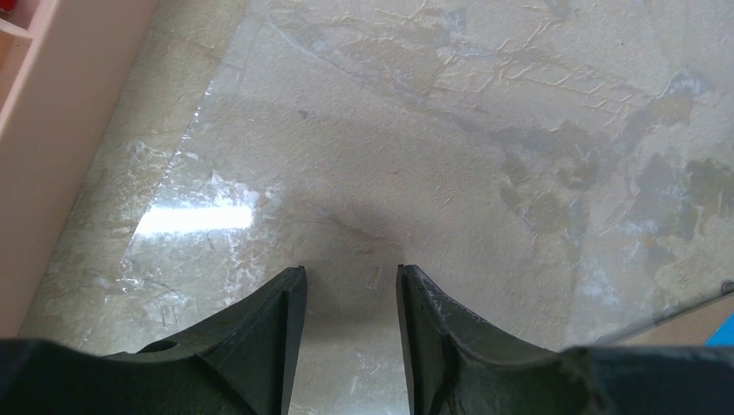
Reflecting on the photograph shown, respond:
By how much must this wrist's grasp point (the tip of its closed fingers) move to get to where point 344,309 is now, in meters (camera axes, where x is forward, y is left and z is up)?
(0.007, 0.004, -0.016)

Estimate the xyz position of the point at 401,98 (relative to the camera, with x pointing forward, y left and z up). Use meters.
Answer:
(0.152, -0.012, 0.046)

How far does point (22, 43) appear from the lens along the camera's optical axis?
97mm

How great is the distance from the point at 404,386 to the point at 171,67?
16.0cm

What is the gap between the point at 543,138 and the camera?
0.161 m

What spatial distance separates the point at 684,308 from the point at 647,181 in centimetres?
6.5

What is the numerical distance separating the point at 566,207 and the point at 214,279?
15.3 centimetres

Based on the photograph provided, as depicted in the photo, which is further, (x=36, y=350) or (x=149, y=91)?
(x=149, y=91)

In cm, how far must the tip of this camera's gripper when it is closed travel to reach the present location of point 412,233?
3.0

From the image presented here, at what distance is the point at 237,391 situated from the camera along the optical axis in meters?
0.072

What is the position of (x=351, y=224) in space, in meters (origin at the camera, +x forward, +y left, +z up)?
(0.153, 0.009, -0.005)

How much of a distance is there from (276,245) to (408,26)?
0.341 ft

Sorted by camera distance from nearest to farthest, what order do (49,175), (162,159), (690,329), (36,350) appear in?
(36,350) → (49,175) → (162,159) → (690,329)

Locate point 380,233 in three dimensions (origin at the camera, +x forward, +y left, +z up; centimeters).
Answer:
(15.5, -0.3, -0.9)

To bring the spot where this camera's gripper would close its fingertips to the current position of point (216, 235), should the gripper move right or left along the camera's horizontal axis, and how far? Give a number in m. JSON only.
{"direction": "left", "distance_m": 0.054}

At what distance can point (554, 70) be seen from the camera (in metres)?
0.160

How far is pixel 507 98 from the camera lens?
158mm

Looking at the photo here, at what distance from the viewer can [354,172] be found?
152 millimetres

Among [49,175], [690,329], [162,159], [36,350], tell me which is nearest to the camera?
[36,350]

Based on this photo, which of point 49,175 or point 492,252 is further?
point 492,252

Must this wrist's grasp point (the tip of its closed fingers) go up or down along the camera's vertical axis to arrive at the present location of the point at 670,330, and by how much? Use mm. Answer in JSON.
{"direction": "down", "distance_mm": 31}

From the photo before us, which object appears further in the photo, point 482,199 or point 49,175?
point 482,199

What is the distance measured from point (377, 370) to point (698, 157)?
0.580 feet

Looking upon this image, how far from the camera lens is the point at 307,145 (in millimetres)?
149

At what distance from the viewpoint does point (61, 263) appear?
0.458 feet

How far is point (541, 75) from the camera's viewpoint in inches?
6.27
